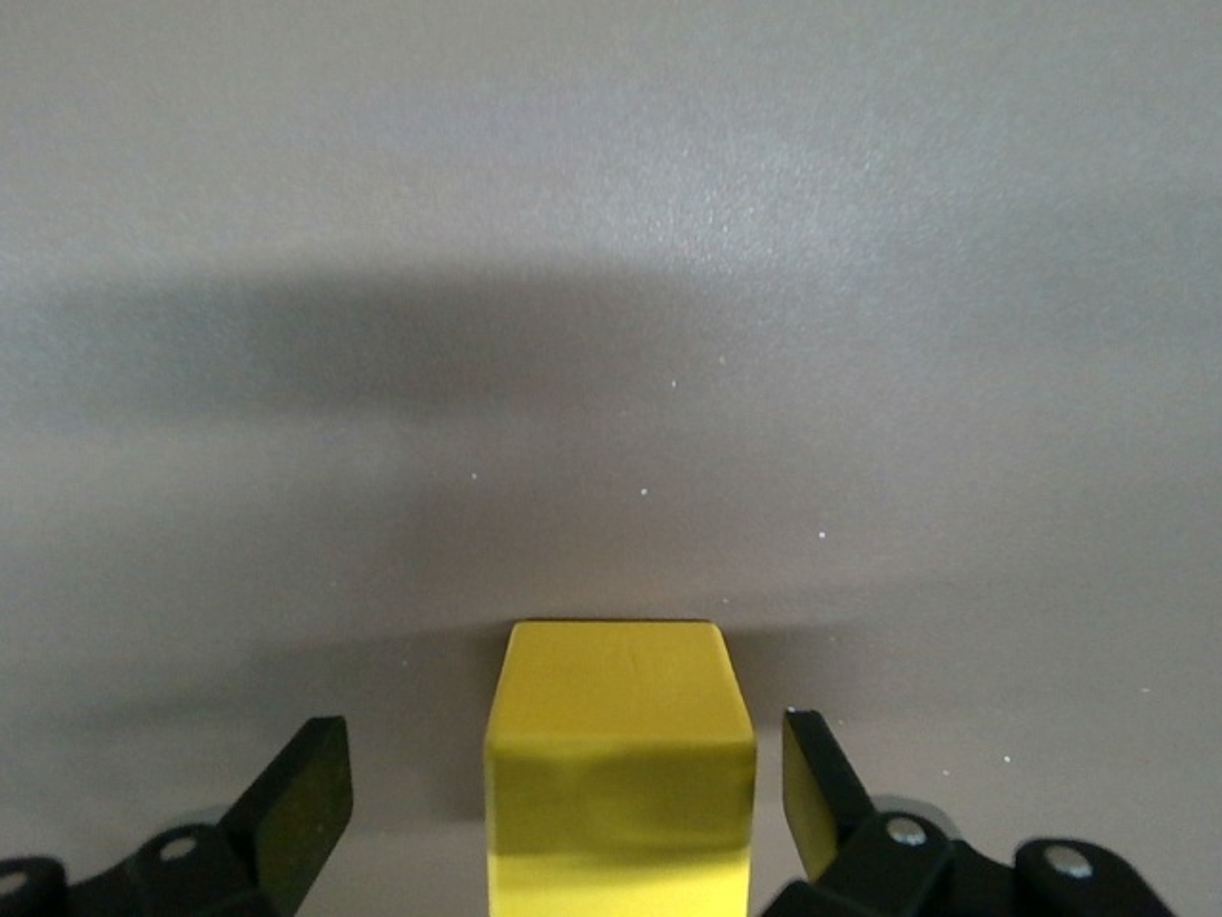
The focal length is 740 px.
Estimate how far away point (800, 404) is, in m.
0.17
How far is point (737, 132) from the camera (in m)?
0.15
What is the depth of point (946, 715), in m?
0.18
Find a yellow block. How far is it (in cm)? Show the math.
Location: (621, 740)
Endpoints: (485, 768), (753, 768)
Size in pixels = 753 - 485 = 268 px
Actual size ≈ 4.8 cm
Depth = focal length × actual size / size in pixels = 740 × 4.8 / 268 = 13.3 cm
